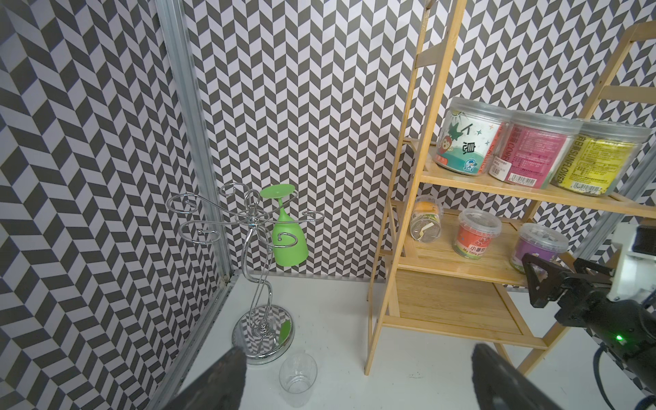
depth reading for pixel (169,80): 18 inches
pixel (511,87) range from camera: 21 inches
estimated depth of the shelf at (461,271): 15 inches
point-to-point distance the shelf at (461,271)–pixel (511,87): 17 inches
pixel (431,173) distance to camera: 12 inches
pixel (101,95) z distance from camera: 13 inches
